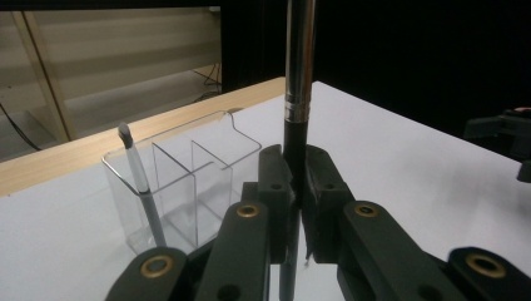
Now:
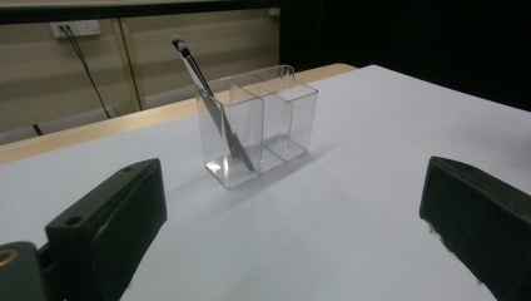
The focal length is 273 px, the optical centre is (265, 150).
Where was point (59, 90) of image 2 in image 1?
out of view
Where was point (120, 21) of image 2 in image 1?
[23, 11]
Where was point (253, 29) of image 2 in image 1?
[192, 25]
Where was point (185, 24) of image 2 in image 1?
[112, 17]
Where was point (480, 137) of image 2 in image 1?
[420, 171]
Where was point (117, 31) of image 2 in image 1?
[19, 23]
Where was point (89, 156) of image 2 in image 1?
out of view
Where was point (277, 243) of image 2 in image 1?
out of view
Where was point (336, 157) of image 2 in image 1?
hidden
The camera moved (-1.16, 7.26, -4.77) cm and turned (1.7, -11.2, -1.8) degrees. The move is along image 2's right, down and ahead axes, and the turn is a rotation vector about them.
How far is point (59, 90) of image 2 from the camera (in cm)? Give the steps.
Match in image 1: out of view, so can't triangulate
Estimated depth ≈ 118.3 cm
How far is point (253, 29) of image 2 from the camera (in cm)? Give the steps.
Match in image 1: (192, 25)
Lens distortion: small
Corrected for the turn = (192, 25) rotated by (-1.7, 11.2, 1.8) degrees = (251, 37)
Shift in y = 37 - 29 = 8 px, too small to triangulate
Estimated depth ≈ 172.2 cm
